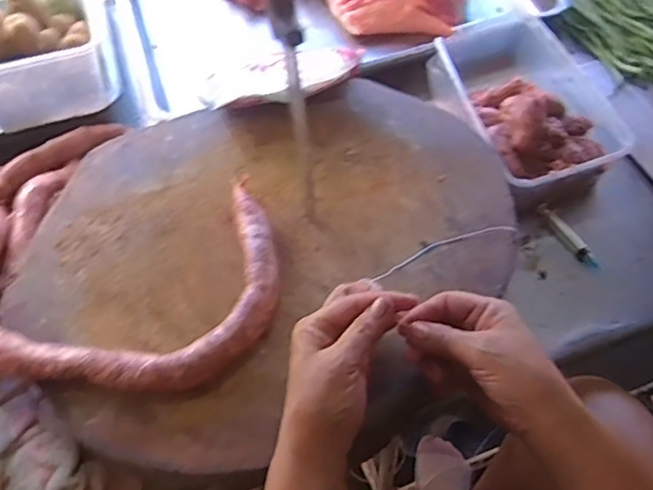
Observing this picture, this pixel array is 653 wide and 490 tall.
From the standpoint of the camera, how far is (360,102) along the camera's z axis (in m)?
0.637

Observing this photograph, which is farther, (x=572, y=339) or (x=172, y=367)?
(x=572, y=339)

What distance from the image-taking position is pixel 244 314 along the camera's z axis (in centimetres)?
47.4

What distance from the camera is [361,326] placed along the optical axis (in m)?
0.413

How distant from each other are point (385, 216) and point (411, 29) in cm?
35.9

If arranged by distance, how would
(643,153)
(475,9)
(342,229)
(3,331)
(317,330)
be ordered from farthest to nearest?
(475,9) > (643,153) > (342,229) > (3,331) > (317,330)

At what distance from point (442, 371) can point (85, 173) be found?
403mm

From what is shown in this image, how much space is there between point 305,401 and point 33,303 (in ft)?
0.911

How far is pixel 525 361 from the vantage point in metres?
0.397

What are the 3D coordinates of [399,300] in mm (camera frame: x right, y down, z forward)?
(53, 40, 423)

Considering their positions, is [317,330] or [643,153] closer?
[317,330]

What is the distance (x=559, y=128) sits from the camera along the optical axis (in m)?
0.633

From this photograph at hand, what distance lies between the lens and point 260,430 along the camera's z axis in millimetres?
448

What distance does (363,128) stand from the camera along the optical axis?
0.620 metres

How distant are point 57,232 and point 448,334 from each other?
37.2cm

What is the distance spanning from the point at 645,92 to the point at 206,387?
661 mm

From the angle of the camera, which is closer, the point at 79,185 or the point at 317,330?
the point at 317,330

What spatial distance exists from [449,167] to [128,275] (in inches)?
12.69

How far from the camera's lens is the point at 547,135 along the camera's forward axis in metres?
0.614

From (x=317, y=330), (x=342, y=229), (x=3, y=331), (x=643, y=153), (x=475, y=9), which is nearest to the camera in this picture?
(x=317, y=330)

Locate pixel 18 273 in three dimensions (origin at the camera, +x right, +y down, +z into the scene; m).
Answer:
(-0.272, 0.026, 0.536)

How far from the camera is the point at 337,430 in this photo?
1.308 ft

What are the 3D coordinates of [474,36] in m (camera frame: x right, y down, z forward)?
(0.199, -0.280, 0.778)
